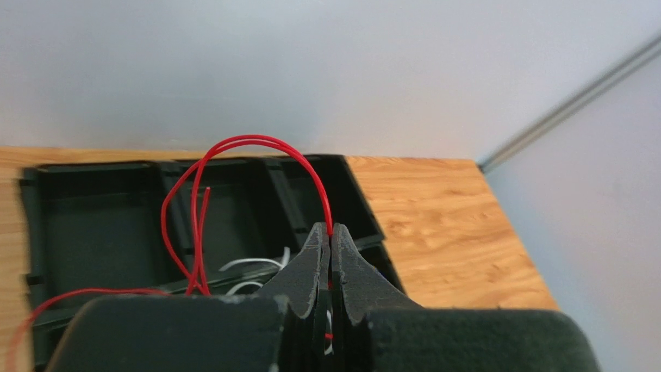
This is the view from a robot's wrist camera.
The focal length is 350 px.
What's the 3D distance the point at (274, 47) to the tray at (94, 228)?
Around 27.4 centimetres
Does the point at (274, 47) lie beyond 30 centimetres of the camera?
Yes
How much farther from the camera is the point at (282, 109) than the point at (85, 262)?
Around 12.3 centimetres
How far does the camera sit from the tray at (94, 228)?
Around 37.4 centimetres
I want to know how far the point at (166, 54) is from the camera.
Around 34.6 centimetres
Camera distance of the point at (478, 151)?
Around 85.0 centimetres
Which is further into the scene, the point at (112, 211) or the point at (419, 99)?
The point at (419, 99)
